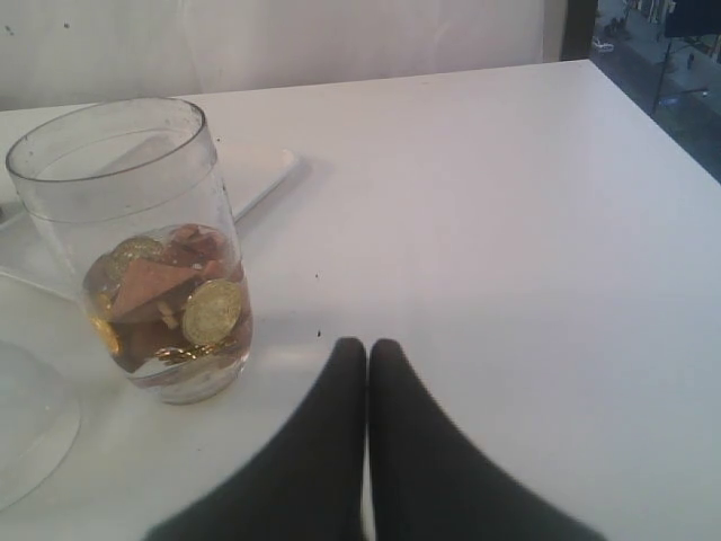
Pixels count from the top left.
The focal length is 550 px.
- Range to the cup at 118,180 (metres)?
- 0.22 metres from the camera.
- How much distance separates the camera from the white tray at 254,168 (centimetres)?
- About 55 centimetres.
